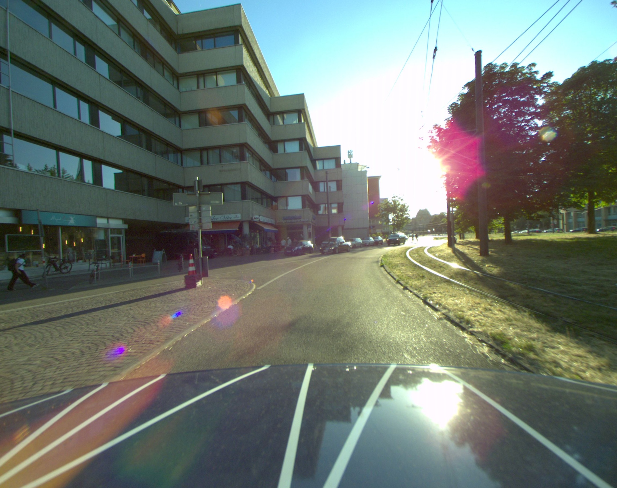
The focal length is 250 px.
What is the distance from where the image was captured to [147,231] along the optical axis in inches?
963

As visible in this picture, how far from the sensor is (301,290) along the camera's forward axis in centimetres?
806

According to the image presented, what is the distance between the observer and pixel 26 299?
9.62 meters

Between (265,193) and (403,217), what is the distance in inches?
2284

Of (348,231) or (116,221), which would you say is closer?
(116,221)

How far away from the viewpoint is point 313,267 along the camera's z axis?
14.2 meters

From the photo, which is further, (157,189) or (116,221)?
(157,189)

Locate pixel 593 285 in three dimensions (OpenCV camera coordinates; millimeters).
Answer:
(7499, 1076, 6384)

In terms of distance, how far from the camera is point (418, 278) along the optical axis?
9.27 m

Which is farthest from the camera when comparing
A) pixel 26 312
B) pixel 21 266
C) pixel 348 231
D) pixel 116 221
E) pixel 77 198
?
pixel 348 231

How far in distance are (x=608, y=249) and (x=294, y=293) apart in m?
15.4

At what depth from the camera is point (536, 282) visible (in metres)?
7.57

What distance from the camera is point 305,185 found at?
3333 centimetres

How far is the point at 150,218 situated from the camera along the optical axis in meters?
20.8

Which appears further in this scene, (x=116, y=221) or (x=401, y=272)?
(x=116, y=221)

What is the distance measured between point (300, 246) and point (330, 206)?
20312 mm

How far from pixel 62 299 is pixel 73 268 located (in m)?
8.04

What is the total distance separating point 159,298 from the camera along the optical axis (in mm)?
7687

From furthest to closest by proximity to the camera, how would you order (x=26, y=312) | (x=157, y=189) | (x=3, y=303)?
(x=157, y=189) > (x=3, y=303) > (x=26, y=312)

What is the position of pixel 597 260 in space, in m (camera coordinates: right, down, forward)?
(11.05, 0.61, 9.24)

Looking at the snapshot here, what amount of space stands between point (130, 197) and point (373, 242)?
34433mm

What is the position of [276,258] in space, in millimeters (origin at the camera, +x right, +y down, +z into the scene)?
(-2912, 1301, 22849)

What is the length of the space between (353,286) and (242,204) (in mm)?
19097
